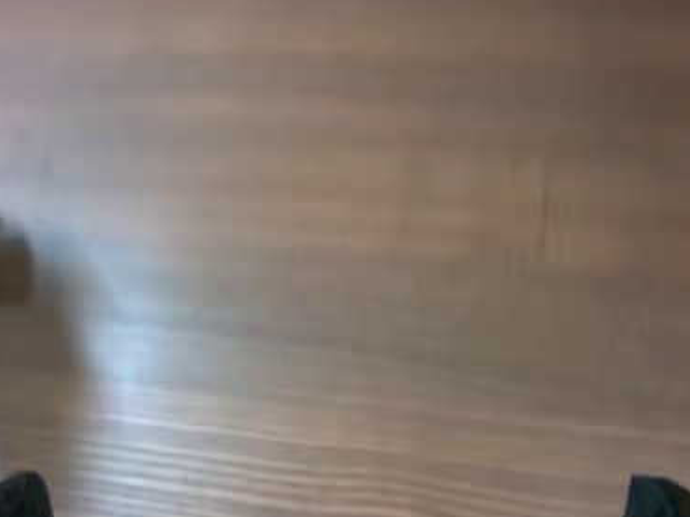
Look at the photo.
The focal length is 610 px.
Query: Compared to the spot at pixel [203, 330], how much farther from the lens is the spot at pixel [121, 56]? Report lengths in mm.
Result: approx. 134 mm
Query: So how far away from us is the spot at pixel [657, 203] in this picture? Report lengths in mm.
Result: approx. 472 mm
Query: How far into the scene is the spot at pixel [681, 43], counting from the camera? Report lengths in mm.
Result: approx. 533 mm
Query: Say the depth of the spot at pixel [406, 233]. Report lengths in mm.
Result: approx. 486 mm
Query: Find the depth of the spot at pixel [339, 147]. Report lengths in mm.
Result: approx. 528 mm
